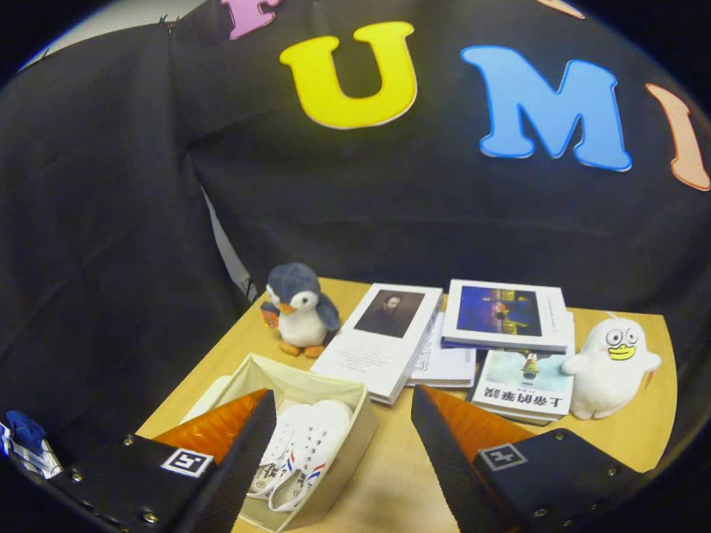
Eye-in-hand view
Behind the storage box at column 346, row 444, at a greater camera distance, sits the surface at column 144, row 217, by 47.9 centimeters.
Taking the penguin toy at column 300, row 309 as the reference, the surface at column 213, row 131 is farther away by 25.9 centimeters.
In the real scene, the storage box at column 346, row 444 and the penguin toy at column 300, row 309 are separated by 30.0 centimeters, point to point.
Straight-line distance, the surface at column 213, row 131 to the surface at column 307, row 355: 87.3 centimeters.
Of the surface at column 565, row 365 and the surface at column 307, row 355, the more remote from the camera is the surface at column 307, row 355.
